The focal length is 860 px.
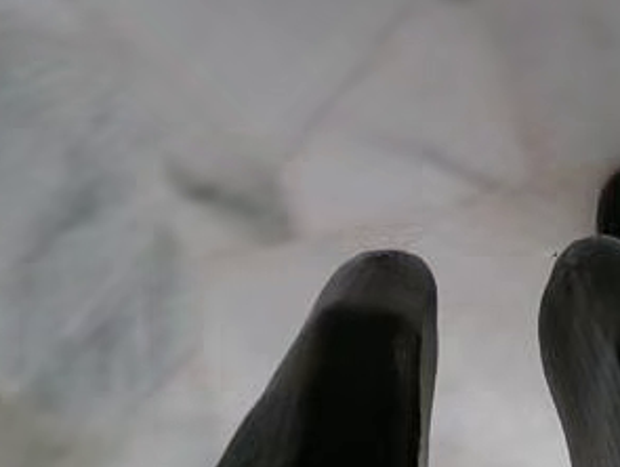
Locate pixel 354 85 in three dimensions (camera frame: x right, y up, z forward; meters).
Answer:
(0.032, 0.107, 0.619)

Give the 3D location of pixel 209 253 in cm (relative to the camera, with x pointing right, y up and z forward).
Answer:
(-7.6, -1.6, 67.9)

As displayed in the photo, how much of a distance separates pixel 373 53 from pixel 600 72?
0.526 feet

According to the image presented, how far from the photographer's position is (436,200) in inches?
23.96

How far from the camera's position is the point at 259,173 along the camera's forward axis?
2.147ft

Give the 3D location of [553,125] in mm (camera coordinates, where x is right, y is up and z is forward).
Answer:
(168, 75, 575)

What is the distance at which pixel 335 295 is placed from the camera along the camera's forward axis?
8.5 centimetres

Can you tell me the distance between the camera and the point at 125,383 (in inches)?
29.03

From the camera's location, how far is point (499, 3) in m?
0.577

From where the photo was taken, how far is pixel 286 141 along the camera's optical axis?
64.3 centimetres

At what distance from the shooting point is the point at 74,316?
29.41 inches

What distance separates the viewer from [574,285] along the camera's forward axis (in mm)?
86

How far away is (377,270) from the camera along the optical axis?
0.300 ft
